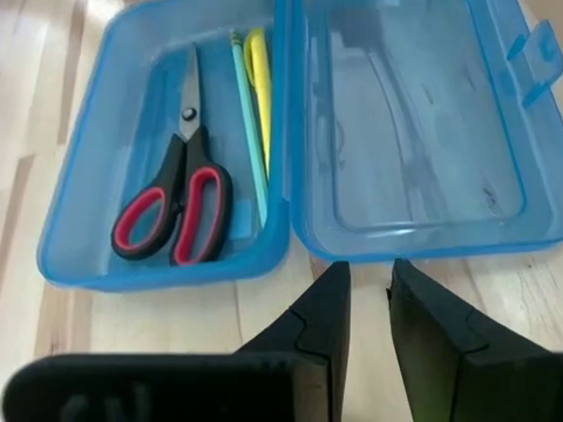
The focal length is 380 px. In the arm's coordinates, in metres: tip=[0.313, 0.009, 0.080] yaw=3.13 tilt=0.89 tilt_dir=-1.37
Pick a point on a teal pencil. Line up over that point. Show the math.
Teal pencil: at (248, 109)
Spot straight below the gripper: (397, 336)
Gap right in the image ≈ -0.084 m
Gap up in the image ≈ 0.145 m
Image right, in the arm's axes = (cos(yaw), sin(yaw)) = (cos(3.13), sin(3.13)) = (-1.000, 0.012)
Image up, in the arm's axes = (-sin(yaw), cos(yaw)) = (-0.012, -1.000)
Move = gap right × image right + gap up × image up = -0.084 × (-1.000, 0.012) + 0.145 × (-0.012, -1.000) = (0.082, -0.146) m
Target = tip + move = (0.313, 0.009) + (0.082, -0.146) = (0.395, -0.137) m
Length of the move = √(0.082² + (-0.146)²) = 0.167 m
Lined up to begin with (within 0.02 m)? 0.167 ≥ 0.02, so no
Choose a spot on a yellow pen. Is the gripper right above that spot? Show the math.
Yellow pen: at (255, 46)
Spot straight below the gripper: (397, 336)
Gap right in the image ≈ -0.081 m
Gap up in the image ≈ 0.198 m
Image right, in the arm's axes = (cos(yaw), sin(yaw)) = (cos(3.13), sin(3.13)) = (-1.000, 0.012)
Image up, in the arm's axes = (-sin(yaw), cos(yaw)) = (-0.012, -1.000)
Move = gap right × image right + gap up × image up = -0.081 × (-1.000, 0.012) + 0.198 × (-0.012, -1.000) = (0.079, -0.199) m
Target = tip + move = (0.313, 0.009) + (0.079, -0.199) = (0.392, -0.190) m
Length of the move = √(0.079² + (-0.199)²) = 0.214 m
Lined up (within 0.02 m)? 0.214 ≥ 0.02, so no
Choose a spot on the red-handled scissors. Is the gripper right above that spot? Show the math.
Red-handled scissors: at (190, 170)
Spot straight below the gripper: (397, 336)
Gap right in the image ≈ -0.117 m
Gap up in the image ≈ 0.102 m
Image right, in the arm's axes = (cos(yaw), sin(yaw)) = (cos(3.13), sin(3.13)) = (-1.000, 0.012)
Image up, in the arm's axes = (-sin(yaw), cos(yaw)) = (-0.012, -1.000)
Move = gap right × image right + gap up × image up = -0.117 × (-1.000, 0.012) + 0.102 × (-0.012, -1.000) = (0.116, -0.103) m
Target = tip + move = (0.313, 0.009) + (0.116, -0.103) = (0.429, -0.094) m
Length of the move = √(0.116² + (-0.103)²) = 0.155 m
Lined up (within 0.02 m)? 0.155 ≥ 0.02, so no
